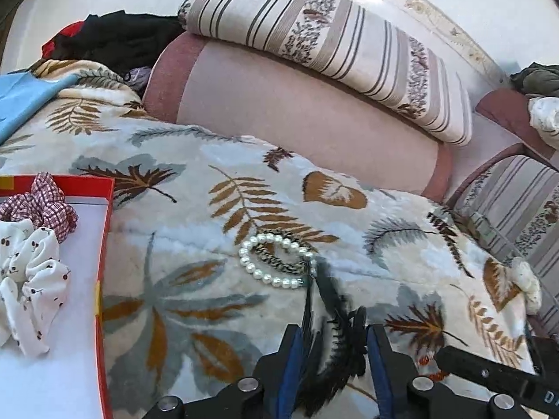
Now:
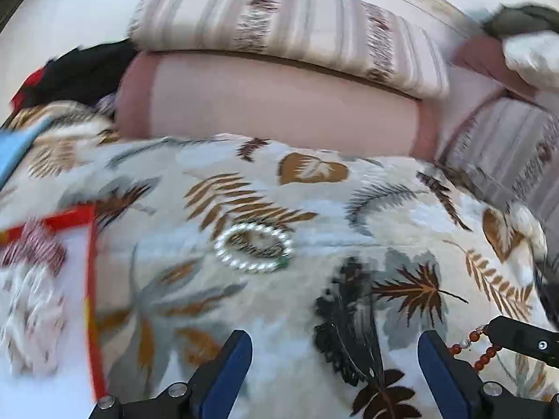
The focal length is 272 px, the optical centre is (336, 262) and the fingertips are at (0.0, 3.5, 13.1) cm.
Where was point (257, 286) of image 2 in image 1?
[280, 301]
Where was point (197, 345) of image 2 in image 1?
[214, 355]
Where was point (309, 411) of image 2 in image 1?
out of view
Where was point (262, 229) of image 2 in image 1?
[289, 244]
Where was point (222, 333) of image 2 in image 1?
[243, 345]
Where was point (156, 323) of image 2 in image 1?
[171, 322]
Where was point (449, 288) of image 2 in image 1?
[452, 331]
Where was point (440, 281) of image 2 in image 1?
[445, 322]
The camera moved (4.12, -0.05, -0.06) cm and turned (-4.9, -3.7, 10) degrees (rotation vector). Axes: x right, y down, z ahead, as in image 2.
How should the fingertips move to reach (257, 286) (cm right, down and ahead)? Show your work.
Same point in image 1: (280, 301)
Lens distortion: small
With the camera's turn undone = (280, 301) rotated by (4.9, 3.7, -10) degrees = (304, 285)
Shift in x = 304 - 257 = 47 px
Pixels from centre = 304 - 336 = -32 px
Depth = (focal length * move right - pixels from centre * move ahead) / shift = (272 * 4.12 - (-32) * (-0.06)) / 47 = (1120.64 - 1.92) / 47 = 1118.72 / 47 = 23.8 cm
Right of the camera ≈ -7.1 cm
Down from the camera ≈ 2.2 cm
From the fingertips = (right, down, depth) - fingertips = (-7.1, 2.2, 23.8) - (0.0, 3.5, 13.1) = (-7.1, -1.3, 10.7) cm
Between the fingers? no
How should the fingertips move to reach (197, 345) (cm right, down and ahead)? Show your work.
Same point in image 1: (214, 355)
Lens distortion: too large to triangulate
Depth by eye ≈ 17.3 cm
Right of the camera ≈ -10.1 cm
Down from the camera ≈ 6.1 cm
From the fingertips = (right, down, depth) - fingertips = (-10.1, 6.1, 17.3) - (0.0, 3.5, 13.1) = (-10.1, 2.6, 4.2) cm
Between the fingers? no
